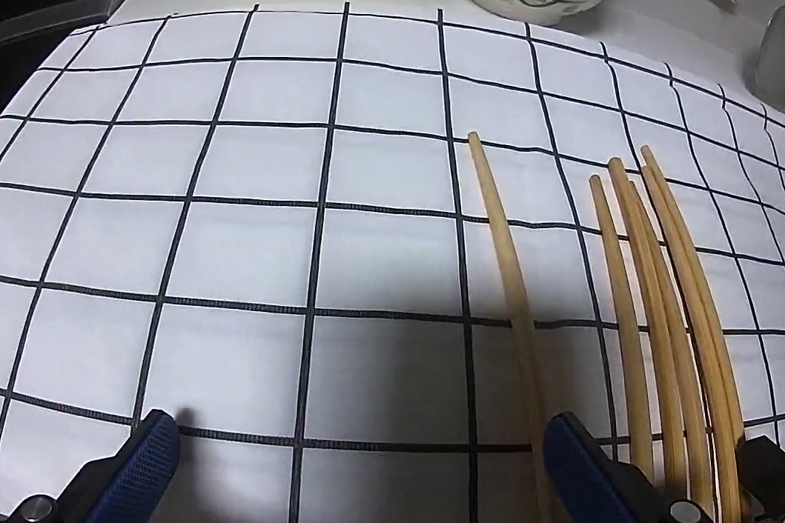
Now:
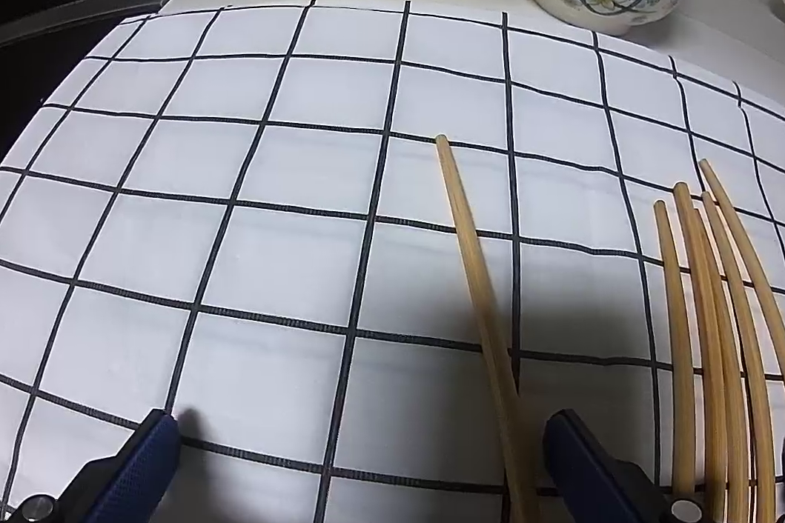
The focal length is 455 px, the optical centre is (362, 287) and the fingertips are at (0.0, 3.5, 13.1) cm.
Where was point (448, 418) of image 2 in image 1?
[409, 385]
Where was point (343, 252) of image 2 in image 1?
[297, 238]
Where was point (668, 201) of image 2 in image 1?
[603, 175]
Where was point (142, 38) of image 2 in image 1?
[93, 48]
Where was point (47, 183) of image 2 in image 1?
[8, 191]
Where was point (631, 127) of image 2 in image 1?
[565, 110]
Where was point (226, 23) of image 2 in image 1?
[173, 30]
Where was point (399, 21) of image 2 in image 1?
[340, 21]
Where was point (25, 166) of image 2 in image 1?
out of view
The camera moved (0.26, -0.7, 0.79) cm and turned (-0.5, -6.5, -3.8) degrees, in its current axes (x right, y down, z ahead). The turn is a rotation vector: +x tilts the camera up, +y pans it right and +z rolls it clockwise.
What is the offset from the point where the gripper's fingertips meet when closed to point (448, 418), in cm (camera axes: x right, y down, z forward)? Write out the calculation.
In image 1: (409, 385)
Lens distortion: too large to triangulate
Estimated depth ≈ 11.5 cm
Right of the camera ≈ 2.3 cm
Down from the camera ≈ 3.5 cm
From the fingertips = (right, down, depth) - fingertips = (2.3, 3.5, 11.5) - (0.0, 3.5, 13.1) = (2.3, 0.0, -1.6) cm
Would the fingertips close on that exact spot? maybe
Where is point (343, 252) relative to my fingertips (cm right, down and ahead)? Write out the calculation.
In image 1: (297, 238)
Lens distortion: small
Without the rotation = (297, 238) rotated by (0.5, 6.5, 3.8) degrees = (352, 232)
Disparity in y = 232 - 252 = -20 px
Pixels from centre = 232 - 287 = -55 px
Depth = (focal length * move down - pixels from centre * move ahead) / disparity = (455 * (-0.7) - (-55) * 0.79) / (-20) = (-318.5 - (-43.45)) / (-20) = -275.05 / (-20) = 13.8 cm
Right of the camera = (x - centre x) * depth / focal length = (343 - 362) * 13.8 / 455 = -0.6 cm
Down from the camera = (y - centre y) * depth / focal length = (252 - 287) * 13.8 / 455 = -1.1 cm
From the fingertips = (right, down, depth) - fingertips = (-0.6, -1.1, 13.8) - (0.0, 3.5, 13.1) = (-0.6, -4.6, 0.7) cm
Would the fingertips close on that exact spot? no
